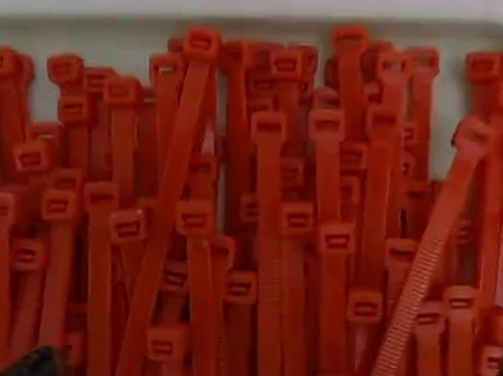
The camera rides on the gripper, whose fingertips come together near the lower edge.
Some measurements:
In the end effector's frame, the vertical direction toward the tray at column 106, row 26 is up.
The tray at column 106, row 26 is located 109 millimeters from the end effector's fingertips.
